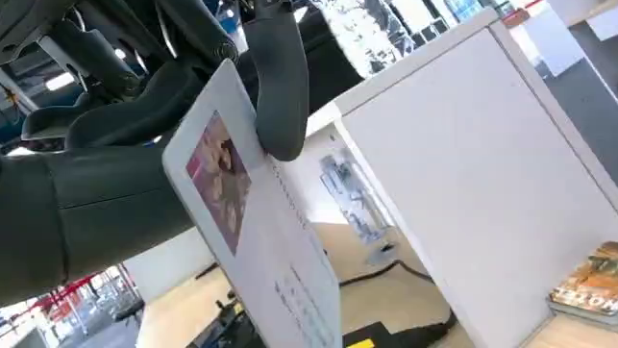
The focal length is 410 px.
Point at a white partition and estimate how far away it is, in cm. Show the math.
Location: (476, 175)
Edges: (412, 55), (557, 283)
Apparent size = √((557 − 412)² + (283 − 55)²) = 270 px
Real size ≈ 22.2 cm
Distance from the camera = focal length × real size ÷ apparent size = 410 × 22.2 ÷ 270 = 33.7 cm
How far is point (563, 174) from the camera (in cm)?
35.3
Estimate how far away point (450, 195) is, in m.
0.33
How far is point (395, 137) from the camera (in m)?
0.33
